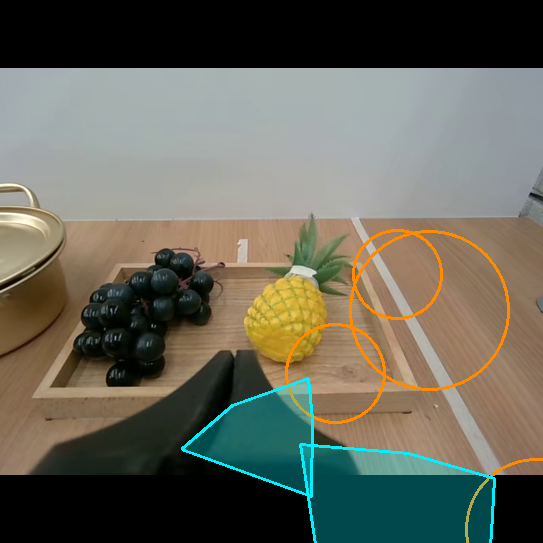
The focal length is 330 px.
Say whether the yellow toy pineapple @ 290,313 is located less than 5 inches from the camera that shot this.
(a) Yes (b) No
(b)

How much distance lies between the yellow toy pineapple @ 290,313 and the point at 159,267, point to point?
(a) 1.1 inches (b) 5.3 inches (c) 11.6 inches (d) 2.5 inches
(b)

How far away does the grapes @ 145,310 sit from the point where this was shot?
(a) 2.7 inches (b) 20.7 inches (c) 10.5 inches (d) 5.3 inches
(c)

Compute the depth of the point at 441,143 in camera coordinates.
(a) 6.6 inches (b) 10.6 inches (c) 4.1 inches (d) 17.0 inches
(d)

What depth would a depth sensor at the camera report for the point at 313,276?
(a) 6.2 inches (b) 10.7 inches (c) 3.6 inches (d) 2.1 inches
(b)

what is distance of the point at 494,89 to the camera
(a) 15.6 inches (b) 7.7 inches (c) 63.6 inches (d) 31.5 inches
(a)

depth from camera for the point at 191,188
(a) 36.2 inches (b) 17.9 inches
(b)

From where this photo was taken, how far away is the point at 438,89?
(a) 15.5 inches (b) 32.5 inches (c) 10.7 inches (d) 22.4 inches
(a)

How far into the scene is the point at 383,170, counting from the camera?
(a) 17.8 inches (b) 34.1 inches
(a)

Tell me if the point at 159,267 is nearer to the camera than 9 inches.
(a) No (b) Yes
(a)

